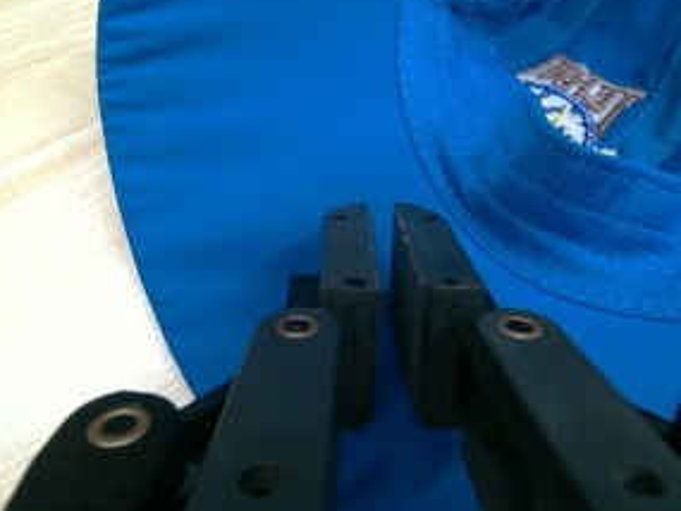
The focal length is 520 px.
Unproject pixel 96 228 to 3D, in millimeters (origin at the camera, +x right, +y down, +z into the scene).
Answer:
(-60, -7, 127)

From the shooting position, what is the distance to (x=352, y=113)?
5.28 inches

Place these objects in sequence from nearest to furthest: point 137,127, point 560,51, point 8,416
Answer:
point 8,416, point 137,127, point 560,51

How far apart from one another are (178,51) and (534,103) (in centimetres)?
9.6

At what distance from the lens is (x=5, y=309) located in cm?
11.8

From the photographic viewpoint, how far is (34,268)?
0.402 ft

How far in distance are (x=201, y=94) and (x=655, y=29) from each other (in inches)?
4.96

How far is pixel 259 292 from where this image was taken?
10.8 centimetres

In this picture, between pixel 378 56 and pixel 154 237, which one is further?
pixel 378 56

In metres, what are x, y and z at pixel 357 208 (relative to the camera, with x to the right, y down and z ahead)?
(0.003, -0.010, 0.107)

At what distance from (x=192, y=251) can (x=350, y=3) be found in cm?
8.9

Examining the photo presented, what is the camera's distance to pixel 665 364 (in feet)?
0.34

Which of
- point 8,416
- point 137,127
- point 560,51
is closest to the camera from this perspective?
point 8,416

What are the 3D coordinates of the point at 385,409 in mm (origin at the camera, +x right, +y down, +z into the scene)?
(9, 29, 98)

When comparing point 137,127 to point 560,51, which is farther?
point 560,51

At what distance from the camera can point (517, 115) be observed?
0.13m

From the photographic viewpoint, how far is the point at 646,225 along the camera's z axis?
0.12 meters

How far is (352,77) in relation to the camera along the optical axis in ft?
0.46

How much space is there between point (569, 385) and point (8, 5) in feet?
0.61

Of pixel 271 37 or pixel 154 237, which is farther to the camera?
pixel 271 37

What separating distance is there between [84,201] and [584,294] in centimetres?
12.0

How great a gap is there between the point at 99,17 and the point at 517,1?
0.12 meters

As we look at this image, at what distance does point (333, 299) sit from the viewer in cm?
8.0
